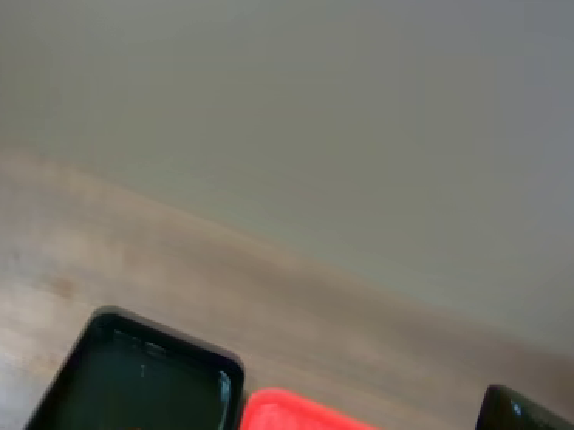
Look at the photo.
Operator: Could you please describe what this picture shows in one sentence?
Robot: A slightly blurry view shows a dark, tray-like object with rounded corners beside a bright red one on a brownish surface, with a plain greyish area above and a small dark object at the bottom right edge.
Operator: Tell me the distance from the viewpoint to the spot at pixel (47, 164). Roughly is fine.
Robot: 78cm
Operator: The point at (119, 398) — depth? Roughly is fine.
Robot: 51cm
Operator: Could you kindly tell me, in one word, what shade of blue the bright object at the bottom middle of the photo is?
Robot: Red
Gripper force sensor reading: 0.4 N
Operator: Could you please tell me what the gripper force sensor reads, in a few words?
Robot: It reads 0.4 N.
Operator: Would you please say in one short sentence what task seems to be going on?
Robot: The task isn't clear, but the camera may be approaching some tray-like objects.
